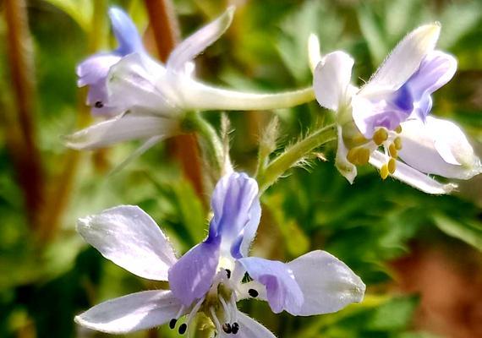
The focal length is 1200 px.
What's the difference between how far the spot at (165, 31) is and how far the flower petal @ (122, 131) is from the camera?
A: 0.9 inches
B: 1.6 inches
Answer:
A
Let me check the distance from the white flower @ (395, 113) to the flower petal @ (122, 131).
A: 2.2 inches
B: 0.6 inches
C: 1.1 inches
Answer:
C
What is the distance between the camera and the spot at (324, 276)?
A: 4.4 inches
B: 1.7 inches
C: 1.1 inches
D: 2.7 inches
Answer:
A
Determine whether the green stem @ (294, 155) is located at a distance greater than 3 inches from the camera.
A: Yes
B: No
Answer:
A
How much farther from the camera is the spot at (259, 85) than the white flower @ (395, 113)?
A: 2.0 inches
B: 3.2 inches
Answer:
A
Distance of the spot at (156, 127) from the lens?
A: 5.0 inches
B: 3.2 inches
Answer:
A
